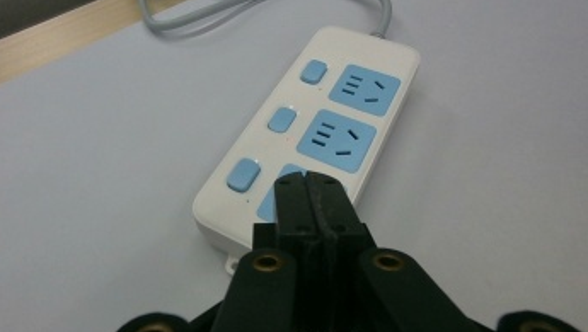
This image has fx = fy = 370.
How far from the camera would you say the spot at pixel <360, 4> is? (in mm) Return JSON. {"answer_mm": 325}
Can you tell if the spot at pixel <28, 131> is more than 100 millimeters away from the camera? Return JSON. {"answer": true}
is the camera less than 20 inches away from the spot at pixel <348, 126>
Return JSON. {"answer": true}
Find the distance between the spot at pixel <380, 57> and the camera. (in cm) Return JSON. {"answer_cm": 24.1}
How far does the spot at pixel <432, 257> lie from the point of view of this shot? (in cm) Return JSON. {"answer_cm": 19.5}
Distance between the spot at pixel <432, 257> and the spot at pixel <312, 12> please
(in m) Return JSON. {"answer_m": 0.224}
